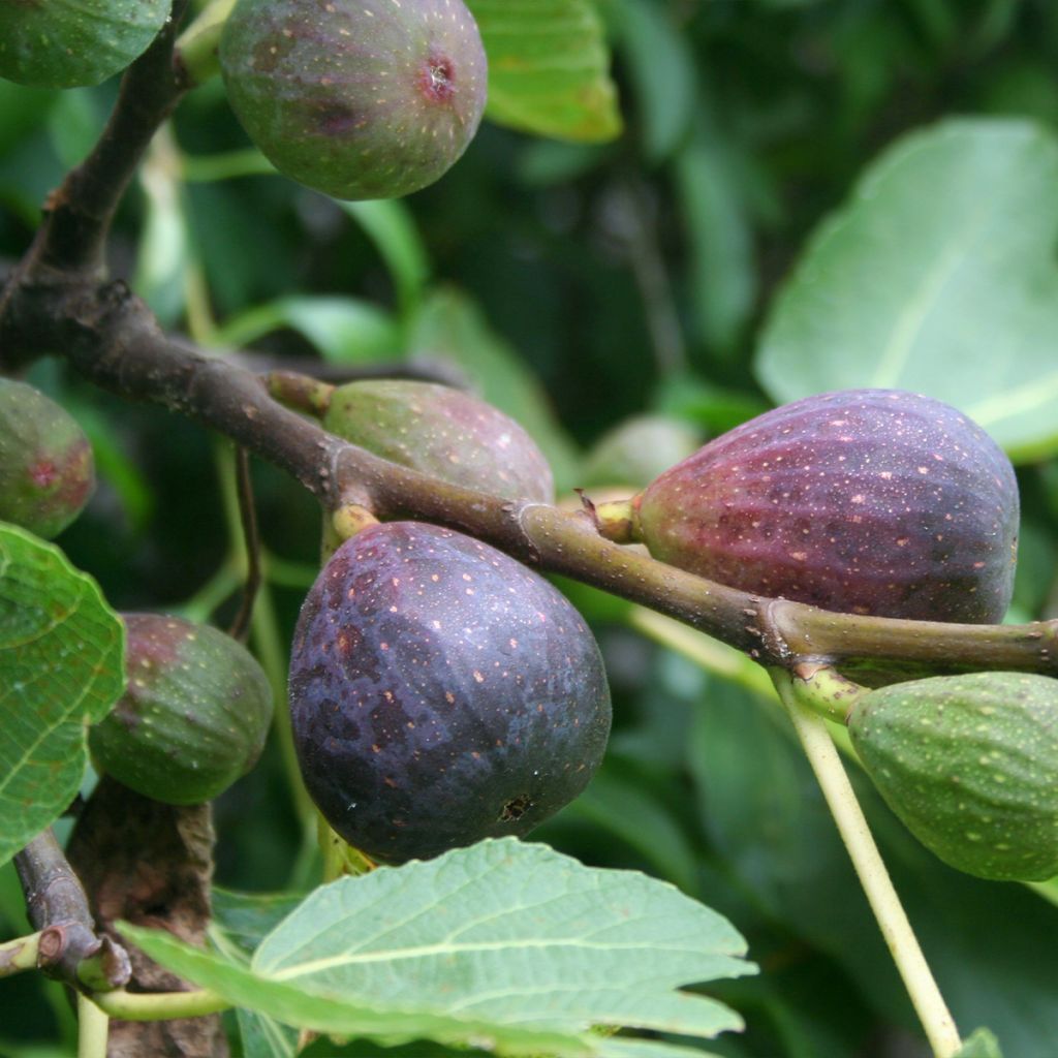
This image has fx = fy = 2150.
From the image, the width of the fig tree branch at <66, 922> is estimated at 0.8 cm.
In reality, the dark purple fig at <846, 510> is 3.2 cm wide.
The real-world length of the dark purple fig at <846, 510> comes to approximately 5.4 cm.
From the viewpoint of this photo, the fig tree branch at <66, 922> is 28.6 cm away.
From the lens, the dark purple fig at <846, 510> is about 30.2 cm away.
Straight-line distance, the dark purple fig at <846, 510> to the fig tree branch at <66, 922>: 12.1 cm.
